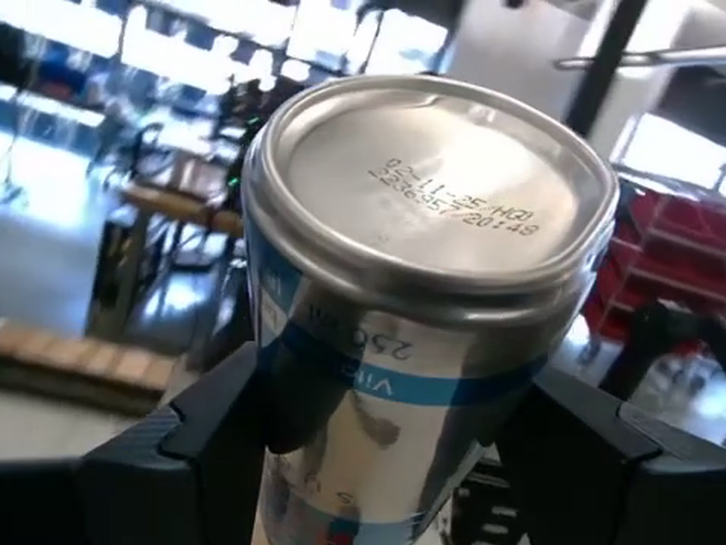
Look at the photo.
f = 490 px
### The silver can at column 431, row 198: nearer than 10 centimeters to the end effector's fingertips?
Yes

